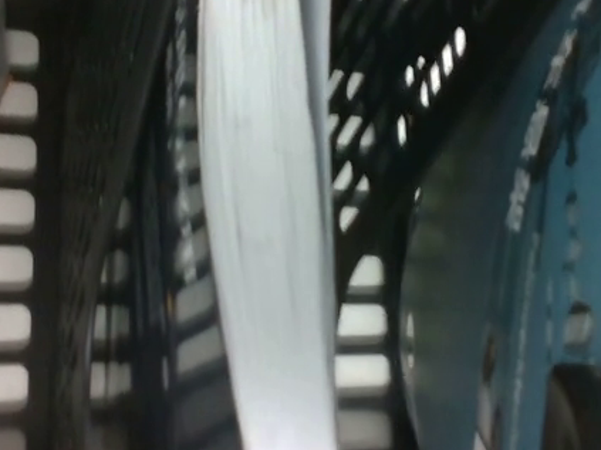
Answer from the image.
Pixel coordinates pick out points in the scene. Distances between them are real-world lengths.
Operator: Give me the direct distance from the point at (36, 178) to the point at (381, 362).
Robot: I'd say 19.0 cm.
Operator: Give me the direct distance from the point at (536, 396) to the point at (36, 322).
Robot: I'd say 29.9 cm.
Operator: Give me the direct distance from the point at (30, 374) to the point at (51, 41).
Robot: I'd say 15.7 cm.
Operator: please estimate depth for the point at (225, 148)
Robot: Close to 14.9 cm.
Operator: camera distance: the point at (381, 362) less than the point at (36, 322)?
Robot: no
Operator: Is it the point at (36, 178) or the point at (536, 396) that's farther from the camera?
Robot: I'd go with the point at (36, 178).
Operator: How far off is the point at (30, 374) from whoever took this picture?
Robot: 37.1 cm or so.
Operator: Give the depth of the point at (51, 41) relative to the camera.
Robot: 41.3 cm, roughly.
